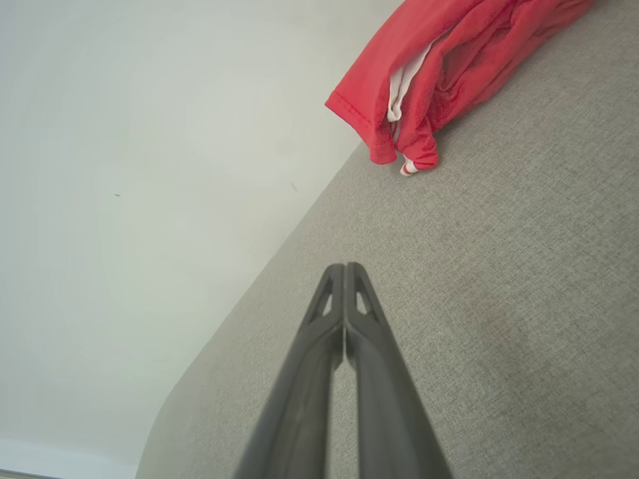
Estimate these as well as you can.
Who's farther from the camera here, the surface at (497, 305) or the garment near (456, 63)?
[a] the garment near (456, 63)
[b] the surface at (497, 305)
a
Compute the depth of the surface at (547, 68) in camera coordinates.
[a] 0.102 m
[b] 0.481 m
[c] 0.222 m
[d] 0.047 m
c
What's the depth of the surface at (622, 40) in this frame?
[a] 0.180 m
[b] 0.346 m
a
From the camera, how far is the surface at (592, 201)?
[a] 0.146 m
[b] 0.077 m
a
From the camera, how far is the surface at (143, 159)?
[a] 0.400 m
[b] 0.596 m
b
What is the distance between the camera and the surface at (152, 42)?
[a] 0.522 m
[b] 0.324 m
a
